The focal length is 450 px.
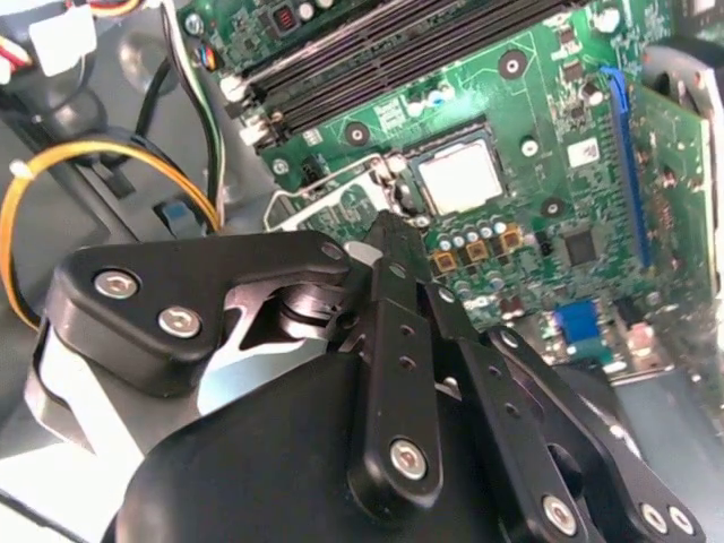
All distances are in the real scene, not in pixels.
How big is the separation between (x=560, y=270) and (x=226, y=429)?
228 millimetres

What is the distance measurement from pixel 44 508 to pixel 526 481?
0.180 meters

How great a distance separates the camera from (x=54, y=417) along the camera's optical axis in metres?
0.085

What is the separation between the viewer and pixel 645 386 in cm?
22.9

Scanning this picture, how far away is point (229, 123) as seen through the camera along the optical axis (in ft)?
0.747

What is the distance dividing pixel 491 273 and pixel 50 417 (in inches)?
8.52

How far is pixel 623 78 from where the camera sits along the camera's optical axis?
6.92 inches

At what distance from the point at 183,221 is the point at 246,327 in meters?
0.184

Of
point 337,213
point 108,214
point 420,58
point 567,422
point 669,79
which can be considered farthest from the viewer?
point 108,214

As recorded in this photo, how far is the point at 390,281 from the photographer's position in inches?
4.59

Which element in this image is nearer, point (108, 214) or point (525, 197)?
point (525, 197)

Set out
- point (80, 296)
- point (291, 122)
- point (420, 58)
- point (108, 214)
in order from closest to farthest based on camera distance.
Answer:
point (80, 296), point (420, 58), point (291, 122), point (108, 214)

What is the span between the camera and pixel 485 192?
8.64 inches

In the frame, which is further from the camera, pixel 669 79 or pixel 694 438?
pixel 694 438

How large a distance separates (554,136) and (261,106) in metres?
0.136

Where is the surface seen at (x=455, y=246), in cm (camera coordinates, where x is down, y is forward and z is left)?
(-1.2, 24.3, -5.1)

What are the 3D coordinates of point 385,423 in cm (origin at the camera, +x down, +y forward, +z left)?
(2.4, 6.8, -0.4)

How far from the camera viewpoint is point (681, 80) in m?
0.142

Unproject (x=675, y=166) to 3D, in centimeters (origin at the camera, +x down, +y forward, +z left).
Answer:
(-3.6, 15.8, -11.2)

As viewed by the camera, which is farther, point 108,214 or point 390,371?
point 108,214

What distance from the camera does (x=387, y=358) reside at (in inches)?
3.30

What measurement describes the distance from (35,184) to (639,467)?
0.272 m

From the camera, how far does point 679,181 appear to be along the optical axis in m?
0.158
